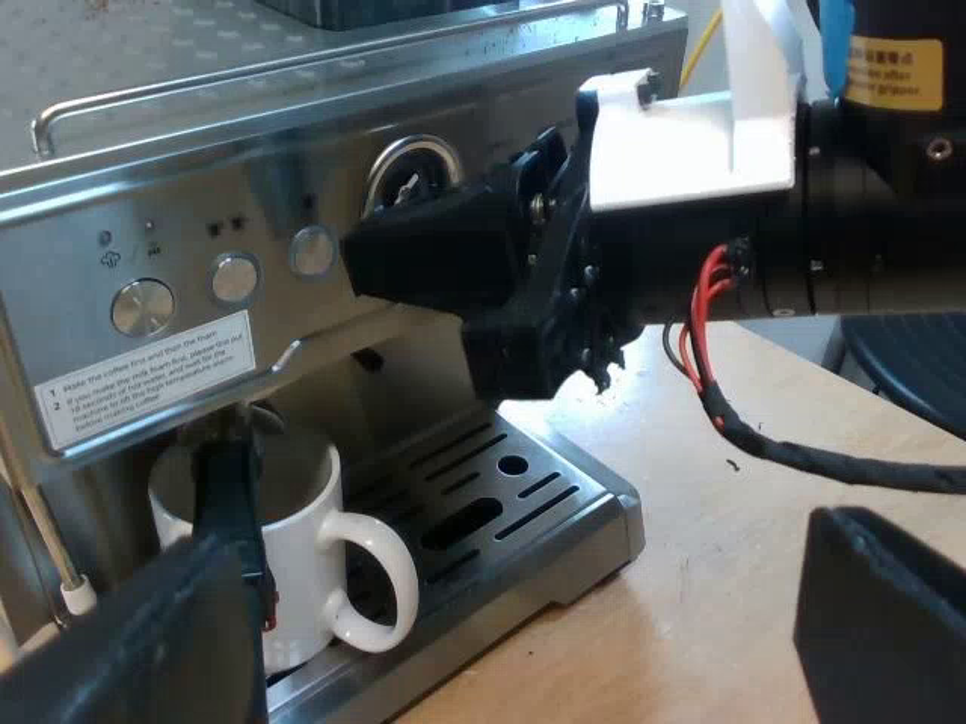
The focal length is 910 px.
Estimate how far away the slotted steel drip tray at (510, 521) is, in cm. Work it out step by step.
Physical size ≈ 12.6 cm
Opposite edges: (366, 468), (482, 650)
Size in the image = √((482 − 366)² + (650 − 468)²) = 216 px
Distance = focal length × physical size ÷ size in the image = 910 × 12.6 ÷ 216 = 53.1 cm
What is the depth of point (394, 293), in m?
0.290
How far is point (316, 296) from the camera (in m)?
0.319
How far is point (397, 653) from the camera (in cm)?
44.2
